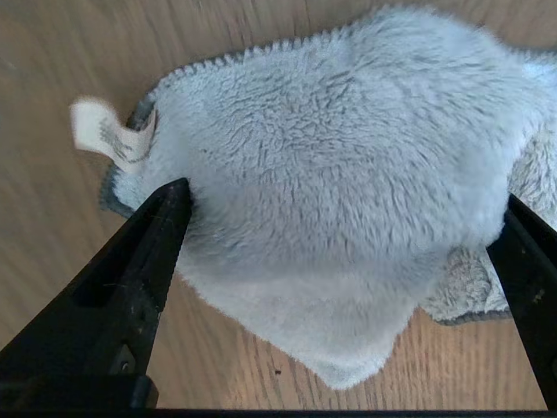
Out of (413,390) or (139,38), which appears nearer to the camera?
(139,38)

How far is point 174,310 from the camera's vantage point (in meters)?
0.185

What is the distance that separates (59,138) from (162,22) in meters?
0.061

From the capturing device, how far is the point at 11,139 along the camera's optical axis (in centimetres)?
15.2

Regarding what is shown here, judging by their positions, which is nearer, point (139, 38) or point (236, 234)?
point (236, 234)

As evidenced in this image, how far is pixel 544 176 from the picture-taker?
0.362ft

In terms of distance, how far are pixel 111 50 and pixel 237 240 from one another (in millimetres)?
83

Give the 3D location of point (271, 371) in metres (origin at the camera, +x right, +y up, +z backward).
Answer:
(-0.003, -0.085, -0.197)

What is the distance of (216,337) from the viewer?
19.1cm

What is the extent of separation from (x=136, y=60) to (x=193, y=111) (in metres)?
0.036

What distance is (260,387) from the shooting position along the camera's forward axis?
20.2cm

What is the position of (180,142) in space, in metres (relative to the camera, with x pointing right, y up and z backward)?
(-0.031, 0.021, -0.121)

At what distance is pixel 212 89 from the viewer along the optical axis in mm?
121

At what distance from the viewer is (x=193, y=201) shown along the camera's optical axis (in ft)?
0.384

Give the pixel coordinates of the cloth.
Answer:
(334, 175)

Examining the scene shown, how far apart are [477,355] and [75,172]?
0.205m

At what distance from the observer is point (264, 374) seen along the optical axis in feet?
0.650

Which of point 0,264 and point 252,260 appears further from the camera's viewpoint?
point 0,264
